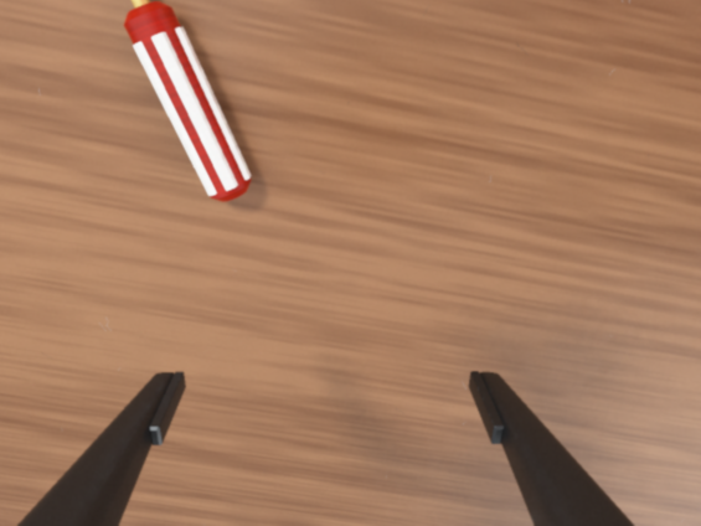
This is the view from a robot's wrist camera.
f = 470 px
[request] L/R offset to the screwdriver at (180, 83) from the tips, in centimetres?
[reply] Left by 5.0 cm
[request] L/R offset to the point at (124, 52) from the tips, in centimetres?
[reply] Left by 7.6 cm
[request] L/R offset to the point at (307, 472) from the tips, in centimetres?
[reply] Left by 1.3 cm
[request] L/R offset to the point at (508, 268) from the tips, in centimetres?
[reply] Right by 8.1 cm
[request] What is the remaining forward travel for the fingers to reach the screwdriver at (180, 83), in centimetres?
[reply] 6.9 cm
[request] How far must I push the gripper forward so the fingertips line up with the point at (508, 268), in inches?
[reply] 3.5 in
